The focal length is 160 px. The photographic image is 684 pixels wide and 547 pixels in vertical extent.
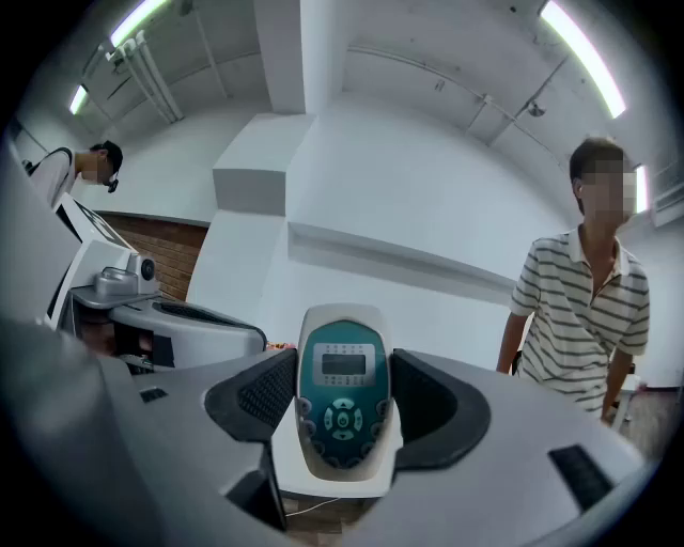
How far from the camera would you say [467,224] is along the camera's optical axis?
33.90 inches

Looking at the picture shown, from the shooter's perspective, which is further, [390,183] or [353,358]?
[390,183]

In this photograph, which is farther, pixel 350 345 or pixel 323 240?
pixel 323 240

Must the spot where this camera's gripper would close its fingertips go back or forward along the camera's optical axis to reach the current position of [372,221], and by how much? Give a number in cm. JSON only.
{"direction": "forward", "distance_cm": 68.2}

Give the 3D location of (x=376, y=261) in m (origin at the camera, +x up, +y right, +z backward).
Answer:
(0.064, 0.188, -0.918)

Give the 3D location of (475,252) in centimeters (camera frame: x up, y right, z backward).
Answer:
(11.9, 79.2, -81.7)

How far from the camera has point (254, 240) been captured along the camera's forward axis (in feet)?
2.252

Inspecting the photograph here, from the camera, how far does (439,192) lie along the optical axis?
896mm

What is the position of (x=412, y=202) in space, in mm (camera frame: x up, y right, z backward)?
(402, 390, -846)

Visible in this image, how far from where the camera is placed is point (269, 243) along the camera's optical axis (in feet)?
2.262

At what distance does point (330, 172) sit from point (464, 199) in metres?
0.919

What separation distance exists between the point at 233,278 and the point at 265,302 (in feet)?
0.602

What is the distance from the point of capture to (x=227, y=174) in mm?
608

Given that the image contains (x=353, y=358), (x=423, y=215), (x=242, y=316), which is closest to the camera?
(x=353, y=358)

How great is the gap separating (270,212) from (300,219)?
0.498 feet

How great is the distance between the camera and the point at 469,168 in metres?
1.027

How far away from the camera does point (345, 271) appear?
886mm

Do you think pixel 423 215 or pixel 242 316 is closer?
pixel 242 316

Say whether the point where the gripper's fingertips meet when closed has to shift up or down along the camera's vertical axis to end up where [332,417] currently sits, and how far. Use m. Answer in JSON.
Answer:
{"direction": "down", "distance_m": 0.027}

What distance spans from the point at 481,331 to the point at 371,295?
0.851 meters

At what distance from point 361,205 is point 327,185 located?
22.2 cm

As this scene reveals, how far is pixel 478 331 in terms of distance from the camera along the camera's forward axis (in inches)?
34.62

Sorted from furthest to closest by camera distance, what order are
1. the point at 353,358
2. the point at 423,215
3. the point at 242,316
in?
the point at 423,215 > the point at 242,316 > the point at 353,358

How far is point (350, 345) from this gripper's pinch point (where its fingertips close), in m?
0.023

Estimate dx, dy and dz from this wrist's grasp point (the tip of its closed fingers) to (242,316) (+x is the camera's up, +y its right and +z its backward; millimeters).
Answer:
(-136, -426, -499)

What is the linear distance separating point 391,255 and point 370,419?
919mm

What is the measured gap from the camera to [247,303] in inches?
24.41
